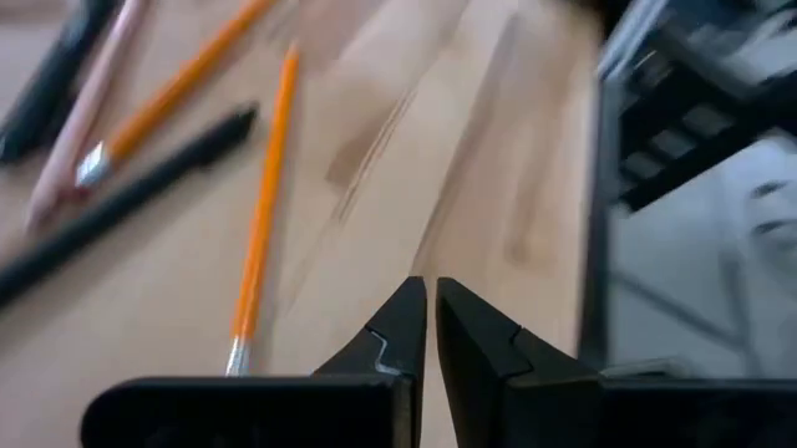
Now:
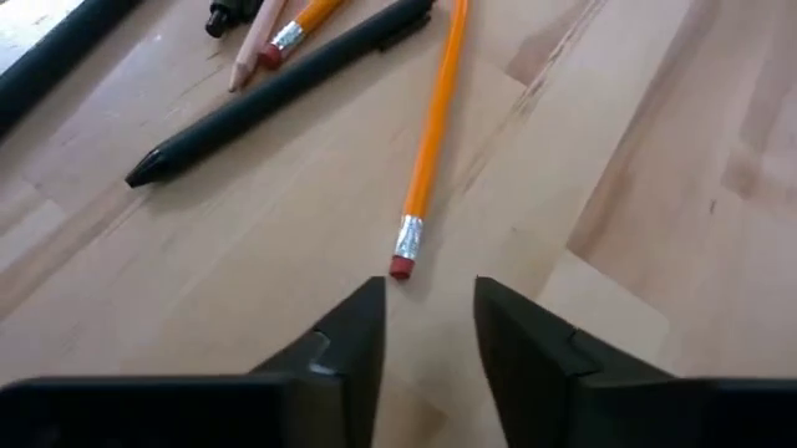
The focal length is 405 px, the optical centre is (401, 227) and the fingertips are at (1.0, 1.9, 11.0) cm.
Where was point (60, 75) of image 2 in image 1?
out of view
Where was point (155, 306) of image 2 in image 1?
out of view
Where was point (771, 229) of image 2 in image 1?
[540, 289]
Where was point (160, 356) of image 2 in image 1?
out of view
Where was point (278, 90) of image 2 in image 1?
[80, 231]
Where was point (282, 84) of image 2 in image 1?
[86, 222]
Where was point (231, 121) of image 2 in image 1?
[23, 273]
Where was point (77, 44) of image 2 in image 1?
out of view
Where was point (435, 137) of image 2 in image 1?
[259, 255]
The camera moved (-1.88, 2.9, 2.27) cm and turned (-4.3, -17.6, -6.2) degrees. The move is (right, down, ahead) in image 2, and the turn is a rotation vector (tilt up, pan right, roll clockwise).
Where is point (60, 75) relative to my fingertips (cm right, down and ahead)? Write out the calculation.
Match in image 1: out of view, so can't triangulate
Estimated depth: about 13.8 cm
Right of the camera: about -11.8 cm
Down from the camera: about -5.3 cm
From the fingertips = (right, down, depth) - fingertips = (-11.8, -5.3, 13.8) - (1.0, 1.9, 11.0) = (-12.8, -7.2, 2.8) cm
Would the fingertips close on that exact spot? no
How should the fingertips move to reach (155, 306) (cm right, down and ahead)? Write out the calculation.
Match in image 1: out of view, so can't triangulate
Estimated depth: about 11.7 cm
Right of the camera = (x - centre x) * depth / focal length = (155 - 401) * 11.7 / 405 = -7.1 cm
Down from the camera = (y - centre y) * depth / focal length = (306 - 227) * 11.7 / 405 = 2.3 cm
From the fingertips = (right, down, depth) - fingertips = (-7.1, 2.3, 11.7) - (1.0, 1.9, 11.0) = (-8.1, 0.4, 0.7) cm
Would the fingertips close on that exact spot? no
